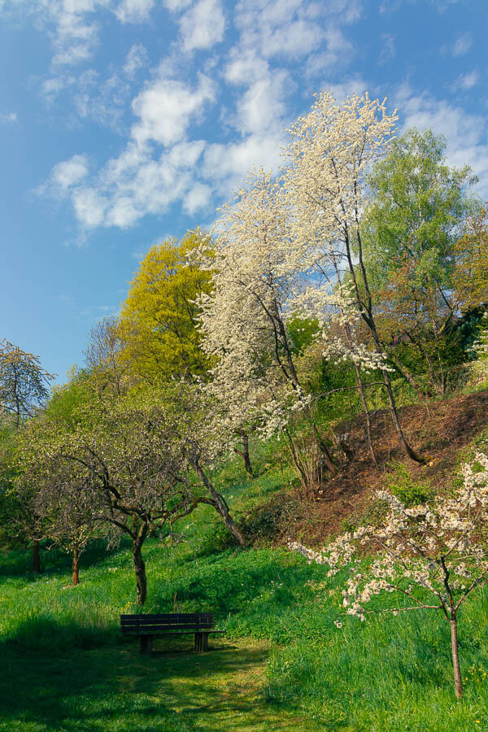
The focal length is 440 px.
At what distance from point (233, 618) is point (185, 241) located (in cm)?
1843

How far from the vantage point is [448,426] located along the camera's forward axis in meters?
13.9

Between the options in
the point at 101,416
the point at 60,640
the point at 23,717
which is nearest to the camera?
the point at 23,717

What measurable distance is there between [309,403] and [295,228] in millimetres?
5666

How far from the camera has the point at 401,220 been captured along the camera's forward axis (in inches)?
1152

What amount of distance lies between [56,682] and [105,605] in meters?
3.82

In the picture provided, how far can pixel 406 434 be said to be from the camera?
588 inches

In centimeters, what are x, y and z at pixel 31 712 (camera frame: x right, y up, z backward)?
(-256, -416, -532)

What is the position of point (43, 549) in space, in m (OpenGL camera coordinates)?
(-9.95, -9.10, -21.94)

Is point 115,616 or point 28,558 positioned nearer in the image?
point 115,616

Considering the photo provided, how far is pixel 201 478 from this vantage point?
13.8 m

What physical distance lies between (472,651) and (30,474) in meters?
10.5

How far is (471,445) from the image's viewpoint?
11656mm

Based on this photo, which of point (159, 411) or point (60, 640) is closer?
point (60, 640)

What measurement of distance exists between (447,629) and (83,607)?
24.1 feet

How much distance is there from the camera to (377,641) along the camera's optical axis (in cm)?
609

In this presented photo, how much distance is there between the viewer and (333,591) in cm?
873

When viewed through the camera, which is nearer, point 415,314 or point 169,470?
point 169,470

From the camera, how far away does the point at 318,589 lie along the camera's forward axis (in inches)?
364

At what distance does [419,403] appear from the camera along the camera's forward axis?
17.7m

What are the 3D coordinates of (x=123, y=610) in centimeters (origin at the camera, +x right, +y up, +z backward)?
(-285, -576, -1043)

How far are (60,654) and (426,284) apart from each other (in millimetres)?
22519

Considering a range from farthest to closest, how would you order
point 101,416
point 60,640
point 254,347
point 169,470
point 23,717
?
point 254,347 → point 101,416 → point 169,470 → point 60,640 → point 23,717
